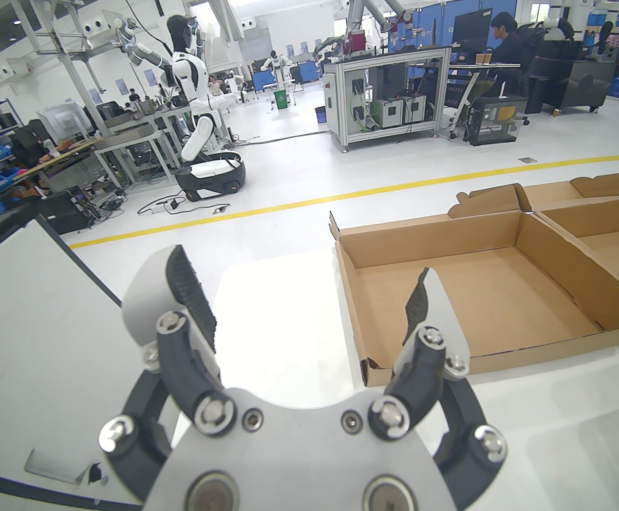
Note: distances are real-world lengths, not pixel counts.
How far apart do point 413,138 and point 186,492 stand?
134.20 inches

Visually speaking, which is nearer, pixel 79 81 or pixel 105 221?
pixel 105 221

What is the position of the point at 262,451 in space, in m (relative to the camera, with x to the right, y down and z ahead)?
(-0.011, 0.047, 0.053)

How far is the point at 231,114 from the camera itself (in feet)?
18.41

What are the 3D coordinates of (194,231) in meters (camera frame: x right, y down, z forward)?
(-1.007, -0.210, 2.000)

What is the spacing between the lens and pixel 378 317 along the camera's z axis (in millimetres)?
340

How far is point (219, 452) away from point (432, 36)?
3.95m

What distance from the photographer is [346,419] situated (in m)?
0.06

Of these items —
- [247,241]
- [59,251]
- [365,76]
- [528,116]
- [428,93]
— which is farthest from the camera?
[528,116]

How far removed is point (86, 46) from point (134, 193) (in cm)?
215.6

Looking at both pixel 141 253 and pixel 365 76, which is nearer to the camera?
pixel 141 253

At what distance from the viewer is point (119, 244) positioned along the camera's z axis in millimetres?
2018

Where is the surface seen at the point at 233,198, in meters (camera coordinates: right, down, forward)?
(-0.791, -0.586, 2.389)

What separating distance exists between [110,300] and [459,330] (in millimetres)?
654

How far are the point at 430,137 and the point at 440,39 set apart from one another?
118.4cm

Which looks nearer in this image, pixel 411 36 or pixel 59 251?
pixel 59 251

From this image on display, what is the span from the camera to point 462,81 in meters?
2.58

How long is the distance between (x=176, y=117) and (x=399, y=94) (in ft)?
9.84

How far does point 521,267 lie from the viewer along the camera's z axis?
1.207 ft

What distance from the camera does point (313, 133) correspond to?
12.140ft

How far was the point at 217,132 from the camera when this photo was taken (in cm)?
398.9

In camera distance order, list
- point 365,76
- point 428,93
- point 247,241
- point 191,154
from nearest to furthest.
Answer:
point 247,241 → point 191,154 → point 365,76 → point 428,93

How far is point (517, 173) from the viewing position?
1.95 metres
